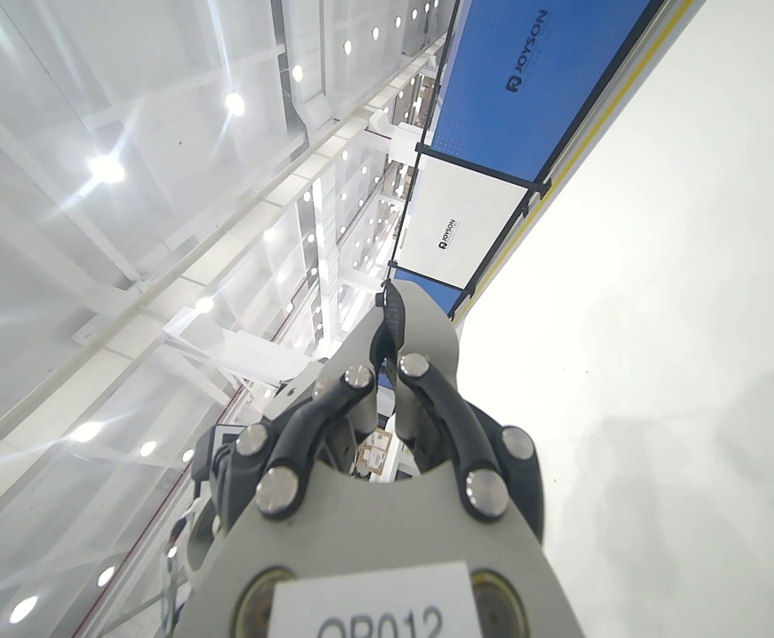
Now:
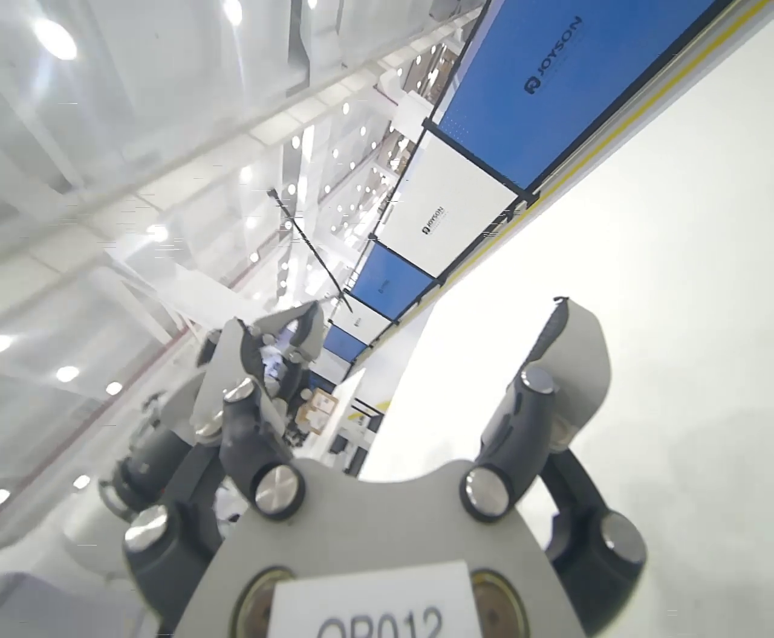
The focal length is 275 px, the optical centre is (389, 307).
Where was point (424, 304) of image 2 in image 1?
[459, 318]
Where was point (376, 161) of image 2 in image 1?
[382, 192]
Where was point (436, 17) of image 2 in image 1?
[409, 53]
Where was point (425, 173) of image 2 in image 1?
[429, 192]
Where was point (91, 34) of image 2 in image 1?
[128, 155]
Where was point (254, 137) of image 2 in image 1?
[271, 202]
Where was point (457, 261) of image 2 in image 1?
[482, 267]
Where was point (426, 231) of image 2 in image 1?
[442, 245]
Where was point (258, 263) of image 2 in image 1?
[294, 312]
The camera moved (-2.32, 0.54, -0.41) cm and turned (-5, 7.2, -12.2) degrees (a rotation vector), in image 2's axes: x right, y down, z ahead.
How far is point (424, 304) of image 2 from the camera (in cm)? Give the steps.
In image 1: (459, 318)
Lens distortion: small
With the camera's turn undone = (459, 318) rotated by (5, -7.2, 12.2) degrees = (422, 305)
Parallax in x = 422 - 424 = -2 px, too small to triangulate
Estimated depth ≈ 342.3 cm
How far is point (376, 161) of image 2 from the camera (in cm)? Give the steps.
In image 1: (382, 192)
Lens distortion: small
With the camera's turn undone = (382, 192) rotated by (5, -7.2, 12.2) degrees = (375, 159)
Parallax in y = 159 - 161 = -2 px, too small to triangulate
Estimated depth ≈ 964.0 cm
